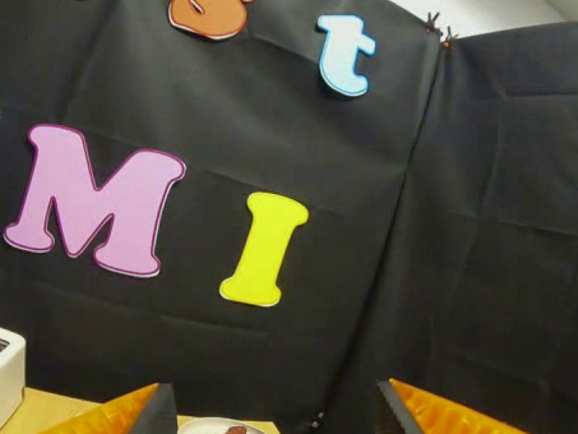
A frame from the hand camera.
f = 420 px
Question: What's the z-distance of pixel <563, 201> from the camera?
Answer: The depth is 76.8 centimetres.

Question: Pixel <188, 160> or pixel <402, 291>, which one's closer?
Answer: Pixel <188, 160>, it seems.

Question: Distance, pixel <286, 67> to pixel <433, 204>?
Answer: Close to 56.4 centimetres.

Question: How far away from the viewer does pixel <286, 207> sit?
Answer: Close to 98.5 centimetres.

